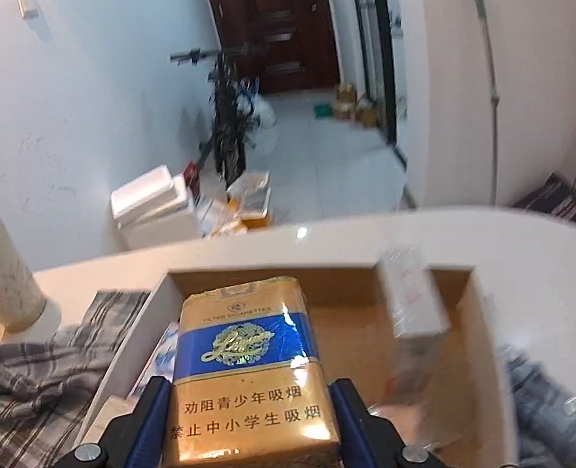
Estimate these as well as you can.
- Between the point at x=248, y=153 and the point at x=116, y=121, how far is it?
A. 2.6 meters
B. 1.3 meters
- B.
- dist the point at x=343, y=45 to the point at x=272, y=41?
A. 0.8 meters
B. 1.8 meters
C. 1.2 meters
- A.
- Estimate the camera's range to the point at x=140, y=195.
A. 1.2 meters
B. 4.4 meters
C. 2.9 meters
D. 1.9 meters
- A.
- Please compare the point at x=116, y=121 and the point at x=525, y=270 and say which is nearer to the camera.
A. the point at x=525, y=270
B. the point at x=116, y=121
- A.
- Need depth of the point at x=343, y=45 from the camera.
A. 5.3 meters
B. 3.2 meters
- B.
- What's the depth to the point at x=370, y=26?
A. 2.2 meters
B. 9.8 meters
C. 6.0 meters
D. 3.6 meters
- A.
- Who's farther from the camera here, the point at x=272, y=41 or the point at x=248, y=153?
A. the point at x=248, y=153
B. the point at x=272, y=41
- B.
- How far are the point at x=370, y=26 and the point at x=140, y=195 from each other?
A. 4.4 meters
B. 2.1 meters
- B.
